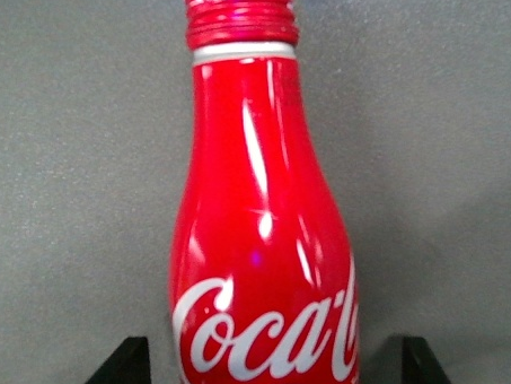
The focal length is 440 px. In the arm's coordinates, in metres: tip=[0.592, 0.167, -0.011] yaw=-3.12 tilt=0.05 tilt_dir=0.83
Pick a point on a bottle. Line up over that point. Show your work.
Bottle: pixel (261, 263)
Going straight down, the gripper lands at: (271, 345)
Gap right in the picture ≈ 0.004 m
Gap up in the picture ≈ 0.046 m
Picture right, in the arm's axes = (cos(yaw), sin(yaw)) = (cos(-3.12), sin(-3.12)) = (-1.000, -0.022)
Picture up, in the arm's axes = (-sin(yaw), cos(yaw)) = (0.022, -1.000)
Move = gap right × picture right + gap up × picture up = 0.004 × (-1.000, -0.022) + 0.046 × (0.022, -1.000) = (-0.003, -0.046) m
Target = tip + move = (0.592, 0.167) + (-0.003, -0.046) = (0.589, 0.121) m
Distance to move = √((-0.003)² + (-0.046)²) = 0.046 m
Lined up to begin with (within 0.02 m)? 0.046 ≥ 0.02, so no
